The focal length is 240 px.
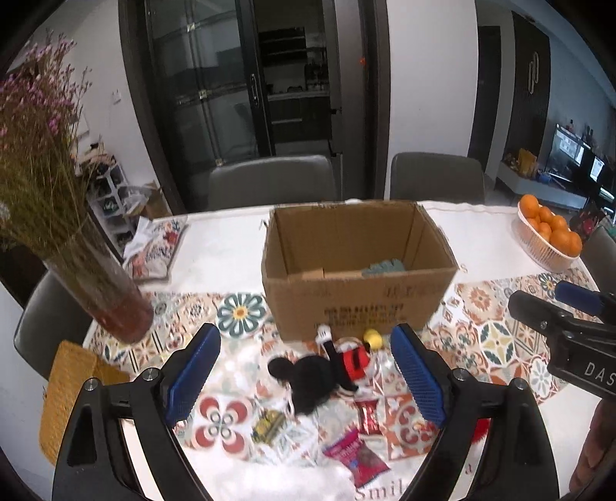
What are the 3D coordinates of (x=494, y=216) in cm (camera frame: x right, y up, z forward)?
(58.4, 14.2, 54.8)

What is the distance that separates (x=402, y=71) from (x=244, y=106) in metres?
0.954

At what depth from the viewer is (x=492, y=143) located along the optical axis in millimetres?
1892

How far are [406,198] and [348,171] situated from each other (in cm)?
111.2

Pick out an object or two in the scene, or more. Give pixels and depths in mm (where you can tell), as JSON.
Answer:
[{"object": "open cardboard box", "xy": [358, 265], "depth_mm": 432}, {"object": "Mickey Mouse plush", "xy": [327, 370], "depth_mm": 270}, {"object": "yellow woven mat", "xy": [69, 389]}]

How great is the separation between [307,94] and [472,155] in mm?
2350

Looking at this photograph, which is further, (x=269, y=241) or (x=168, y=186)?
(x=168, y=186)

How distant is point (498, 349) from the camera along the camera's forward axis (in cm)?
29.0

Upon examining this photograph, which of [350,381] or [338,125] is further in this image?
[338,125]

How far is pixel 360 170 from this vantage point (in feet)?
5.322

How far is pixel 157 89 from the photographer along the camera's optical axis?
1016 millimetres

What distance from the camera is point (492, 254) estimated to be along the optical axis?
17.50 inches

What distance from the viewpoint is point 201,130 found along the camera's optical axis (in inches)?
50.60

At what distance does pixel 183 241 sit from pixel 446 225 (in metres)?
0.692

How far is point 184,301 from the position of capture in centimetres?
43.1

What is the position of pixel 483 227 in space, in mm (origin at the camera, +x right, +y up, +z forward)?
(494, 94, 514)

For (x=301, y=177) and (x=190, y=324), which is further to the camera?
(x=301, y=177)

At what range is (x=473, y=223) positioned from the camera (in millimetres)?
529
